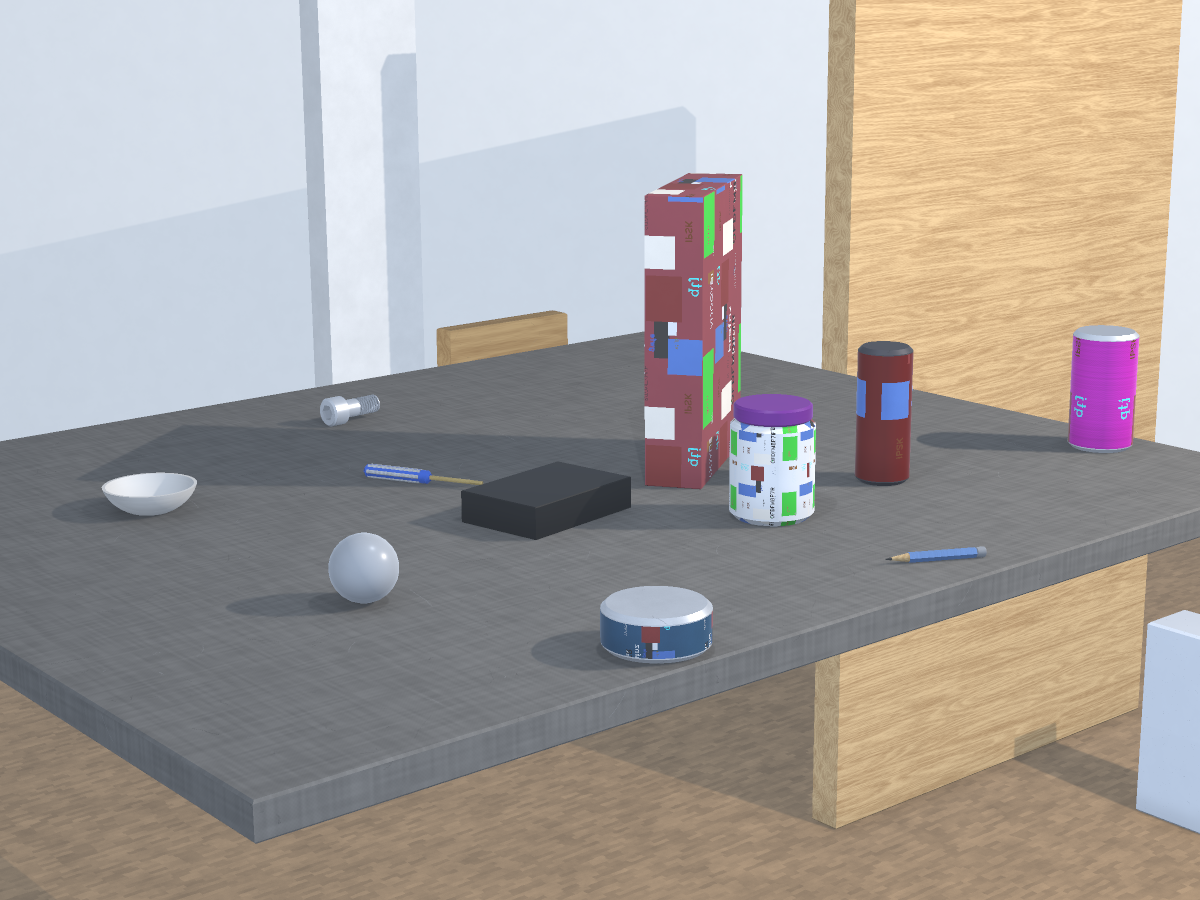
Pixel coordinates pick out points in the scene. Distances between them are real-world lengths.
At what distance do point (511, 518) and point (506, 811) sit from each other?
169.0cm

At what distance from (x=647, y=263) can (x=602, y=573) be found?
35.4cm

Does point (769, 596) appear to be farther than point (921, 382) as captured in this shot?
No

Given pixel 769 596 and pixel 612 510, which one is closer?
pixel 769 596

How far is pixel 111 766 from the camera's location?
3630 mm

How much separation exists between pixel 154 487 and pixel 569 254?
132.18 inches

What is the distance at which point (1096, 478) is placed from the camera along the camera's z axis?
79.25 inches

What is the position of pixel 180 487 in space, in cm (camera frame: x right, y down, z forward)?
(-39.8, 3.6, 194.9)

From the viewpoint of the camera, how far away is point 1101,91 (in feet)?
11.279

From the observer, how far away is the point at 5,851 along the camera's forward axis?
10.828ft

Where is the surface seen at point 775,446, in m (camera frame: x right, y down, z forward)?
(0.157, -0.003, 1.836)

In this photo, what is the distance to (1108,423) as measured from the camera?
2.096 metres

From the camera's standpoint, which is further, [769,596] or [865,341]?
[865,341]

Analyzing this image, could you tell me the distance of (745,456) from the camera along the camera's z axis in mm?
1850

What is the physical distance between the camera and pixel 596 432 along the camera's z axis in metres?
2.207

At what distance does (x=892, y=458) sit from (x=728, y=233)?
0.275m

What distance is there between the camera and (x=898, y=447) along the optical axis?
1980 mm
